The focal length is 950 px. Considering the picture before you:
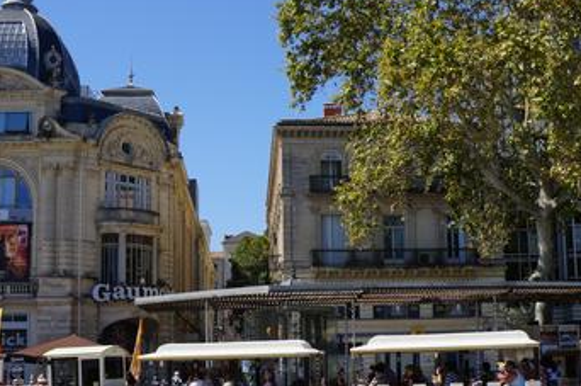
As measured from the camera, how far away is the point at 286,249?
46157mm

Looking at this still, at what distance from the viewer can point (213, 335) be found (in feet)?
109

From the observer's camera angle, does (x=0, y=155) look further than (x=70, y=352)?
Yes

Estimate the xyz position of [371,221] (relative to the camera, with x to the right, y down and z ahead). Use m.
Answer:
(2.75, 0.98, 32.35)

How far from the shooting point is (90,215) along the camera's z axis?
1950 inches

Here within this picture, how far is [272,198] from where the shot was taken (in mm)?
62827

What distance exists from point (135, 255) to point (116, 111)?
26.1 feet

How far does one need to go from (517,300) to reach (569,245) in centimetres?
2413

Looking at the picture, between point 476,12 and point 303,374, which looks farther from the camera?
point 476,12

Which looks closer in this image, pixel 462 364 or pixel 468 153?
pixel 462 364

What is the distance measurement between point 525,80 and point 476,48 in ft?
5.77

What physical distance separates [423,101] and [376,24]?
4183 mm

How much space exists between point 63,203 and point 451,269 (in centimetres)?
1977

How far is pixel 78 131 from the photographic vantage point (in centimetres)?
4992

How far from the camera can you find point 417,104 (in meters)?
30.0

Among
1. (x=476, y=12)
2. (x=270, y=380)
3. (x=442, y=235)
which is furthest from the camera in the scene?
(x=442, y=235)

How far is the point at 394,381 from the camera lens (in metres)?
24.1

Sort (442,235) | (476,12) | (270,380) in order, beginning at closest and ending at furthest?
(270,380) < (476,12) < (442,235)

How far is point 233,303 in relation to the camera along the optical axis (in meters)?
29.0

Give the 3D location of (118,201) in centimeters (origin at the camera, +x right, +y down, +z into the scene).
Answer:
(-911, 46, 5084)

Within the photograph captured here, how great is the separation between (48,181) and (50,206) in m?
1.31

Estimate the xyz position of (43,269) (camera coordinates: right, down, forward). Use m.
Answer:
(-12.32, 3.82, 48.06)

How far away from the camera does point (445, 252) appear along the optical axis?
47042mm
